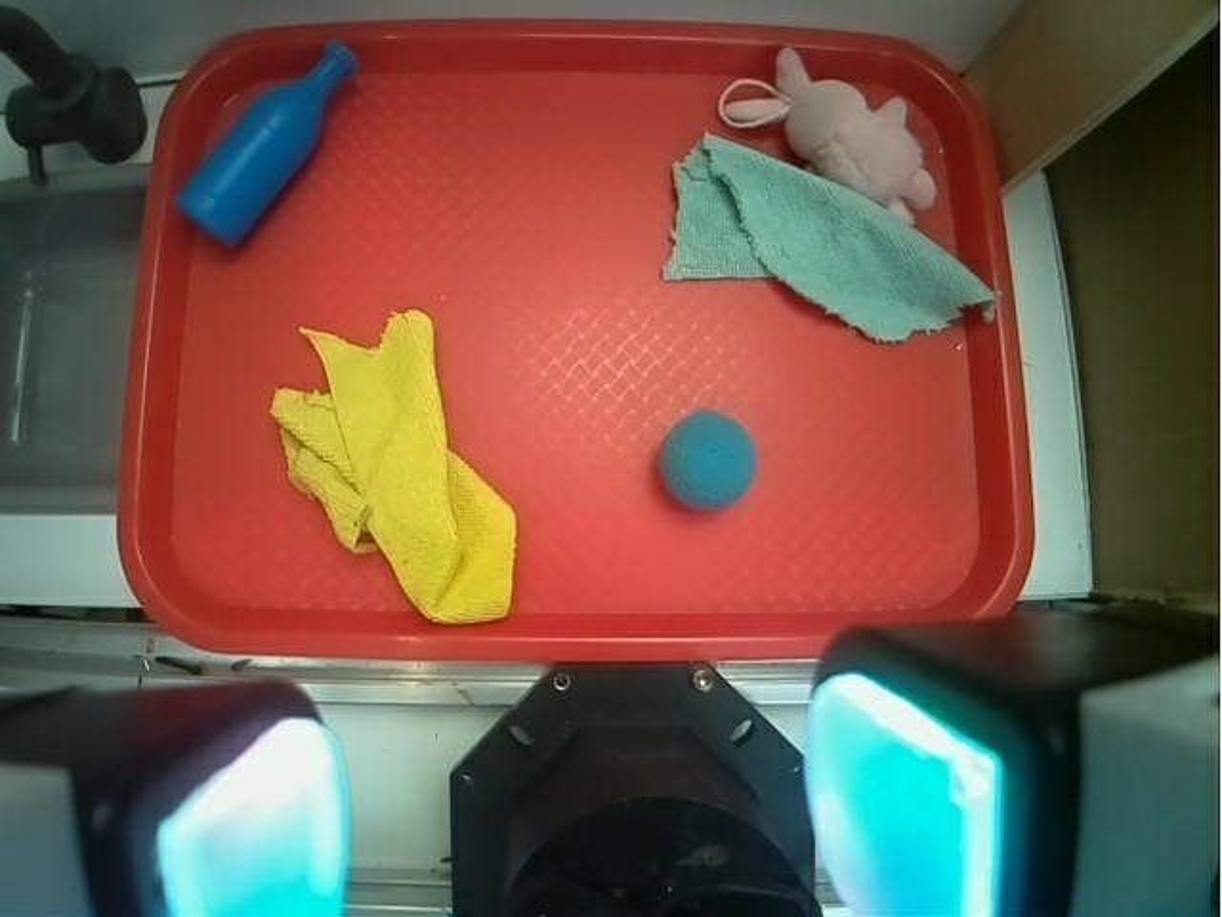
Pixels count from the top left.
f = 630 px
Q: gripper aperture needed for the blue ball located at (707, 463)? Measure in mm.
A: 39 millimetres
